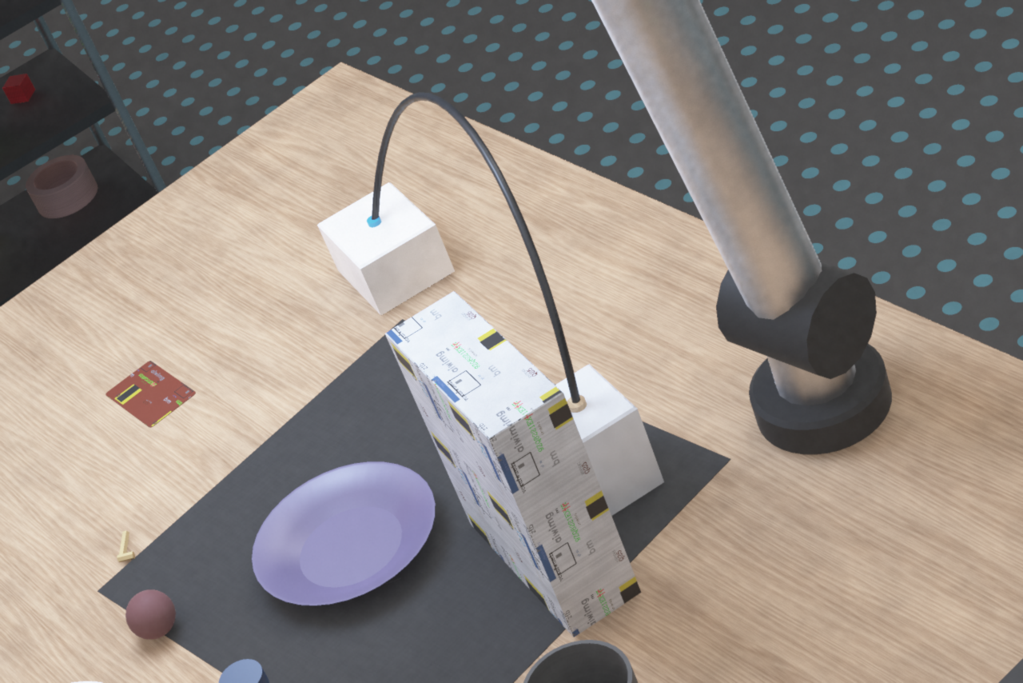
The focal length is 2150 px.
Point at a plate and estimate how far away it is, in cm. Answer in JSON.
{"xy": [343, 533], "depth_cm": 175.4}
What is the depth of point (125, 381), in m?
2.01
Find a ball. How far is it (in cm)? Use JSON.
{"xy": [150, 614], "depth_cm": 170.8}
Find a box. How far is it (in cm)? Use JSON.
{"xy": [515, 461], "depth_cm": 148.9}
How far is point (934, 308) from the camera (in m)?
2.69
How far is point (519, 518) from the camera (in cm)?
152.6
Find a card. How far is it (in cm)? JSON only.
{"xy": [150, 393], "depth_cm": 198.6}
